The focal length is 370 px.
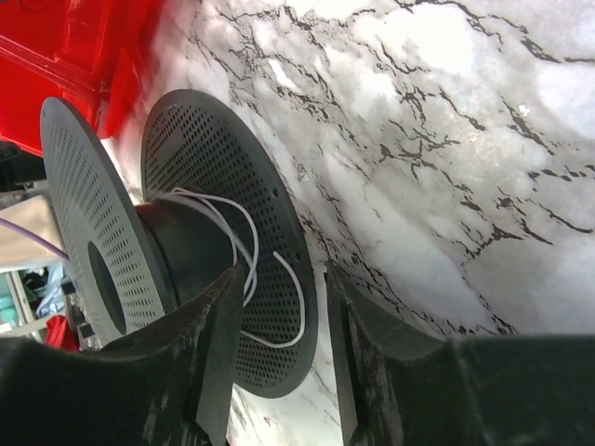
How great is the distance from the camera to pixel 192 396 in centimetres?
8.1

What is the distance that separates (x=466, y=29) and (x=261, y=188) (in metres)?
0.10

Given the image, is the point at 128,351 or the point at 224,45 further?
the point at 224,45

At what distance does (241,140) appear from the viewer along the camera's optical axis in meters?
0.17

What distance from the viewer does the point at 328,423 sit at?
0.19 m

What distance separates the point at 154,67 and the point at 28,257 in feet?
2.28

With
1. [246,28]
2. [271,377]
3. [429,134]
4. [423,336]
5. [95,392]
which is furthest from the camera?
[271,377]

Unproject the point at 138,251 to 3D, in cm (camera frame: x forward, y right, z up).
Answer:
(12.5, -5.5, -0.9)

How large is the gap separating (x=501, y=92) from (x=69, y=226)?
231mm

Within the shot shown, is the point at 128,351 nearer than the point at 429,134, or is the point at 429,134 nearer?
the point at 128,351

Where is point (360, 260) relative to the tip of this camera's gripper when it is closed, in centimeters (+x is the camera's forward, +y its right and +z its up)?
(-0.9, 2.9, 0.6)

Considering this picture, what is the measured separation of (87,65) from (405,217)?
0.643 feet

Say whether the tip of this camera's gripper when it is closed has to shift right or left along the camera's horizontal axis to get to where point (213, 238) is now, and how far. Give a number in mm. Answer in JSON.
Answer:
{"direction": "left", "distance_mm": 42}

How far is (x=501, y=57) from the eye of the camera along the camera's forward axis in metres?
0.09

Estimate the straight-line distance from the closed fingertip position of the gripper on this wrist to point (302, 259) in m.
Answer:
0.02

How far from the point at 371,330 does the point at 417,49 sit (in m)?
0.08

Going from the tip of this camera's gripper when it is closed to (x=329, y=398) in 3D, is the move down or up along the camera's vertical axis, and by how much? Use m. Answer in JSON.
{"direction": "down", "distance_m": 0.067}

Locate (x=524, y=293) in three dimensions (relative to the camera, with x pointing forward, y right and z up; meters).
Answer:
(0.097, 0.060, -0.018)

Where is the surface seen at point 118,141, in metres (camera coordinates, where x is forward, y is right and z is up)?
(0.318, -0.159, 0.073)

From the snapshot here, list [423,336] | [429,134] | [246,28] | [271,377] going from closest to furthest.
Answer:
[423,336]
[429,134]
[246,28]
[271,377]

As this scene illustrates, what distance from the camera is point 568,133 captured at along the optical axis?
0.08 meters

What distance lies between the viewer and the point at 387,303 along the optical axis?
5.33 inches

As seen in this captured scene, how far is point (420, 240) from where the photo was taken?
117mm

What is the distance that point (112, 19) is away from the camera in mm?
176

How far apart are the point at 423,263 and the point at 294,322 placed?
0.276 ft

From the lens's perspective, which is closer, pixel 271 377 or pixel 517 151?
pixel 517 151

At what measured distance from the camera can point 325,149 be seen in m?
0.14
